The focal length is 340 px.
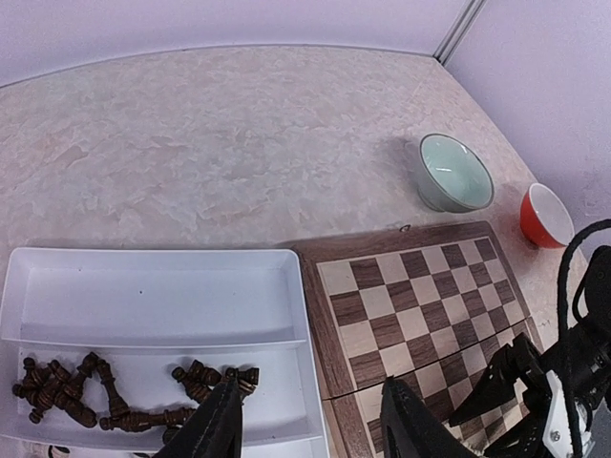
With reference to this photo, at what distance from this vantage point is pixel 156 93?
403 millimetres

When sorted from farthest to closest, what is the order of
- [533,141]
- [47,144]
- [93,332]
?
[533,141] > [47,144] > [93,332]

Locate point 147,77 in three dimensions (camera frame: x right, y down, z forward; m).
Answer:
(-0.229, -0.218, 0.414)

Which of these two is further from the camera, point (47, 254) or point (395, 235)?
point (395, 235)

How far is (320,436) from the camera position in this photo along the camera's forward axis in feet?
0.777

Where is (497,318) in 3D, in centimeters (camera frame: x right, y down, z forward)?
(22.2, 10.3, 34.0)

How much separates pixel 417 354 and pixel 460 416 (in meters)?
0.074

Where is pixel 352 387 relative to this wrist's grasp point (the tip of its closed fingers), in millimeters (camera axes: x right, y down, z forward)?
(37, 82, 167)

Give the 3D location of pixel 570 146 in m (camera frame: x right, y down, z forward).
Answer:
(0.563, -0.178, 0.553)

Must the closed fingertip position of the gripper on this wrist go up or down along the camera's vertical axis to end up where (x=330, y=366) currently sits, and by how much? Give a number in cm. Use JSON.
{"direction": "down", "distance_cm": 6.4}

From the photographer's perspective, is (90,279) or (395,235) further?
(395,235)

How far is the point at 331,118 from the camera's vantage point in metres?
0.470

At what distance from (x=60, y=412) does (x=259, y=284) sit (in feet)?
0.715

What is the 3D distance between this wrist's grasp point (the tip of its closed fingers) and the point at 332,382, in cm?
18.2

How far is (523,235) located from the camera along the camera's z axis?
0.474 m

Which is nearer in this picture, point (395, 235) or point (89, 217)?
point (89, 217)

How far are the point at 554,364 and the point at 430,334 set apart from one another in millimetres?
128

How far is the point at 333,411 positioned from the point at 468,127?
0.568 meters

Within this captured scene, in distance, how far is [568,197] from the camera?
1.925 feet

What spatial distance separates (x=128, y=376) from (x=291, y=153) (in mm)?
308

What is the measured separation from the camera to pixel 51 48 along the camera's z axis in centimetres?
35.6

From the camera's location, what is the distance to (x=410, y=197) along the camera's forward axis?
17.04 inches

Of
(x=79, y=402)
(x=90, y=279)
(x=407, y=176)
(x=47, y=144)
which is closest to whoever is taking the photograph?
(x=79, y=402)

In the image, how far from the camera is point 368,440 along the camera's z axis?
9.45 inches

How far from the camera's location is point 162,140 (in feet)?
1.202

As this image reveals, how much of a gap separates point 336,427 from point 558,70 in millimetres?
768

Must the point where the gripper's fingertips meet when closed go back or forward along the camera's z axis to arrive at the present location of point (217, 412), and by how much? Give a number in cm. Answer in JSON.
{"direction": "back", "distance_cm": 2.0}
